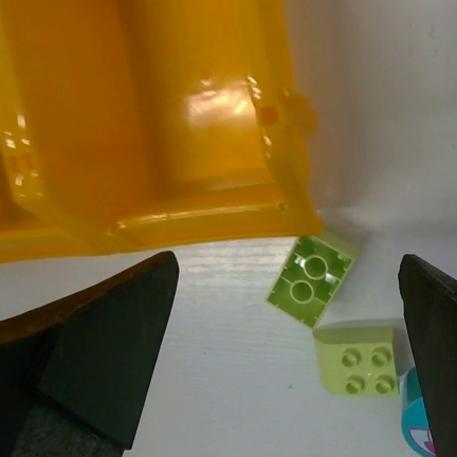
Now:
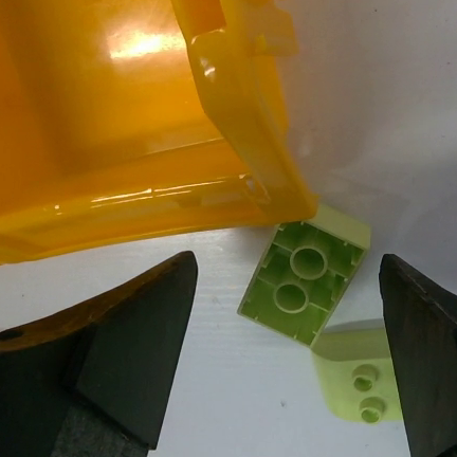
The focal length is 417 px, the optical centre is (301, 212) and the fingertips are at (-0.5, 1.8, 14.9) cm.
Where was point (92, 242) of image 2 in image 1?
[176, 241]
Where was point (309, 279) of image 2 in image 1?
[315, 279]
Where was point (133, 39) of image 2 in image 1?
[218, 116]
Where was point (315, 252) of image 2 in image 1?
[320, 260]
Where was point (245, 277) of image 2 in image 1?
[272, 275]
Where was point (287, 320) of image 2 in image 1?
[298, 308]
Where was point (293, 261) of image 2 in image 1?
[305, 265]
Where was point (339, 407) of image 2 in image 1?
[328, 382]
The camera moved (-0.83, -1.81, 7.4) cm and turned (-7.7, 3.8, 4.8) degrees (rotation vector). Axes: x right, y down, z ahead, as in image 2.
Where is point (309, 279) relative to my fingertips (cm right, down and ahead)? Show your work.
Same point in image 1: (315, 279)
Lens distortion: small
With the camera's turn undone = (315, 279) rotated by (7.7, -3.8, -4.8) degrees = (290, 222)
Disparity in y = 222 − 279 = -57 px
Pixels from centre = 222 − 212 = 10 px
Depth = (focal length × move down − pixels from centre × move ahead) ÷ disparity = (417 × (-1.81) − 10 × 7.4) ÷ (-57) = (-754.77 − 74) ÷ (-57) = -828.77 ÷ (-57) = 14.5 cm
Right of the camera = (x − centre x) × depth ÷ focal length = (309 − 301) × 14.5 ÷ 417 = 0.3 cm
Down from the camera = (y − centre y) × depth ÷ focal length = (279 − 212) × 14.5 ÷ 417 = 2.3 cm
Offset = (right, down, depth) − fingertips = (0.3, 2.3, 14.5) − (-0.5, 1.8, 14.9) = (0.8, 0.5, -0.4) cm
Would closing now pinch that exact spot? yes
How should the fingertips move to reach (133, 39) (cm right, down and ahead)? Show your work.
Same point in image 1: (218, 116)
Lens distortion: small
With the camera's turn undone = (218, 116) rotated by (7.7, -3.8, -4.8) degrees = (174, 62)
Disparity in x = 174 − 133 = 41 px
Pixels from centre = 174 − 301 = -127 px
Depth = (focal length × move right − pixels from centre × move ahead) ÷ disparity = (417 × (-0.83) − (-127) × 7.4) ÷ 41 = (-346.11 − (-939.8)) ÷ 41 = 593.69 ÷ 41 = 14.5 cm
Right of the camera = (x − centre x) × depth ÷ focal length = (133 − 301) × 14.5 ÷ 417 = -5.8 cm
Down from the camera = (y − centre y) × depth ÷ focal length = (39 − 212) × 14.5 ÷ 417 = -6.0 cm
Offset = (right, down, depth) − fingertips = (-5.8, -6.0, 14.5) − (-0.5, 1.8, 14.9) = (-5.3, -7.8, -0.4) cm
Would closing now pinch that exact spot? no
